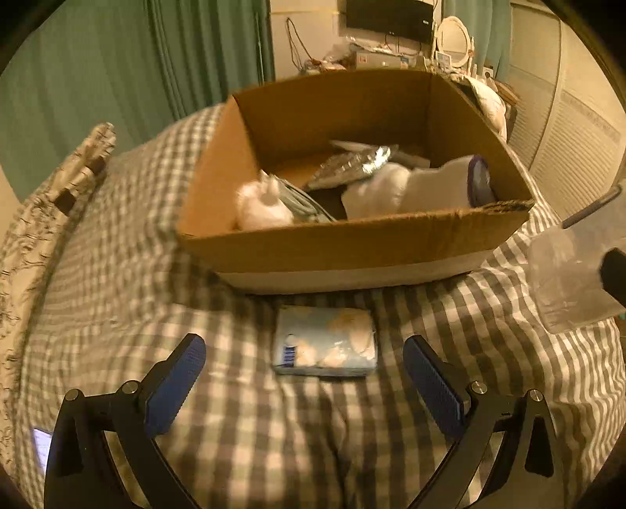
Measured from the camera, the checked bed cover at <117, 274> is 0.205 m away.
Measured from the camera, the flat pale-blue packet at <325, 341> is 0.164 m away.
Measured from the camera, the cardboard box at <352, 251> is 0.122 m away.
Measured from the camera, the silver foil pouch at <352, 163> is 0.209 m away.
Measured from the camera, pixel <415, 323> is 0.166 m away.
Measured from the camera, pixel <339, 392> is 0.153 m away.
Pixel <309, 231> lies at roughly 0.109 m from the camera.
